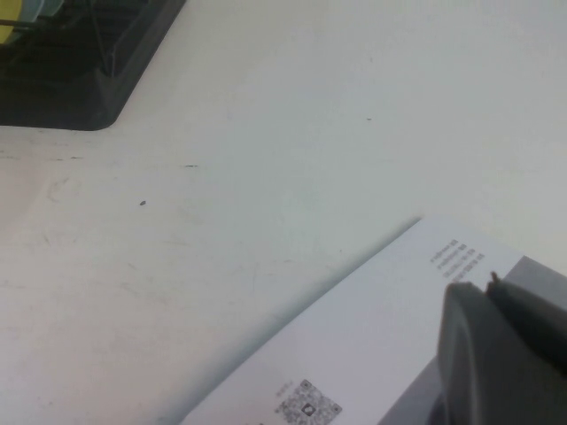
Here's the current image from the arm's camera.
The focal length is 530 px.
Depth check: which is nearer the camera, the point at [525, 405] or the point at [265, 366]? Return JSON.

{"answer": "point at [525, 405]"}

What depth does the camera see the point at [549, 257] at? (Unit: cm) No need to be exact. Return JSON.

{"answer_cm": 31}

What's the depth to the point at [116, 374]? (Unit: cm) No need to be exact. Return JSON.

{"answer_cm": 25}

please estimate depth for the point at [158, 110]
(Unit: cm) No need to be exact. Return JSON.

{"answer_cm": 43}

Looking at this photo, what's the depth of the point at [477, 304]? (Unit: cm) No need to be exact. Return JSON.

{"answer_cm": 10}

